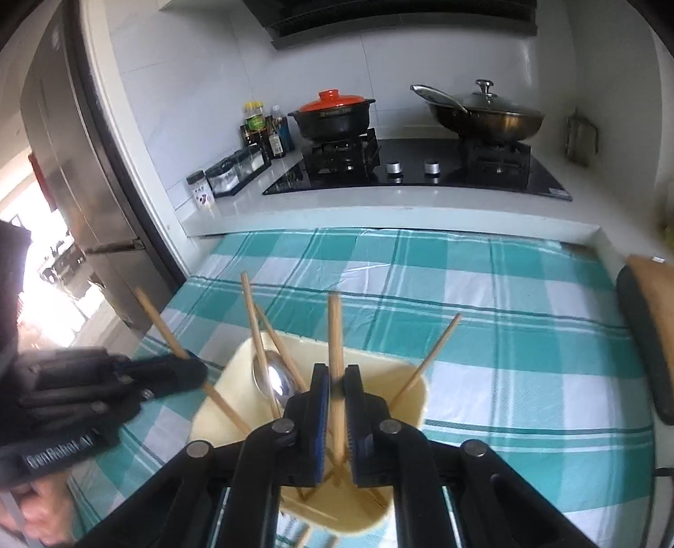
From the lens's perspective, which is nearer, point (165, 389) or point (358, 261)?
point (165, 389)

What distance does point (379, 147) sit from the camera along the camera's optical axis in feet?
2.666

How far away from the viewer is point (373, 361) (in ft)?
0.645

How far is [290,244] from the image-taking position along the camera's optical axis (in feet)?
1.868

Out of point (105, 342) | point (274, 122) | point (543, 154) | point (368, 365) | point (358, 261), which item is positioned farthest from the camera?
point (105, 342)

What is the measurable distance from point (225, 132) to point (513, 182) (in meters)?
0.902

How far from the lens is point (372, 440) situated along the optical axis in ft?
0.228

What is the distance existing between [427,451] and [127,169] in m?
0.802

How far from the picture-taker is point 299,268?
50.5cm

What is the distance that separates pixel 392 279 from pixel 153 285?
0.919m

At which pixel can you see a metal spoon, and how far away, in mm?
(274, 384), 221 mm

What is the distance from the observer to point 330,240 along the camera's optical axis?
547 mm

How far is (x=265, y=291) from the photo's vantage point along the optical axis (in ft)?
1.563

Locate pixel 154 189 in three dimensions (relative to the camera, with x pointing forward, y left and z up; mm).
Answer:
(599, 485, 237)

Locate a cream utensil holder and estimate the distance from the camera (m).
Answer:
(411, 393), 0.171 m

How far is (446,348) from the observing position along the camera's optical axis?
1.046ft

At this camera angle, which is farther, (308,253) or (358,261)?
(308,253)

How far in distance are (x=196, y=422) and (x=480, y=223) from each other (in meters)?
0.521

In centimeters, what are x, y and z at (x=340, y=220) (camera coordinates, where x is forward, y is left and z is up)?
(56.1, -0.7, 11.0)

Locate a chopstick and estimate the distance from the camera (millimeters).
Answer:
(337, 330), 133 millimeters
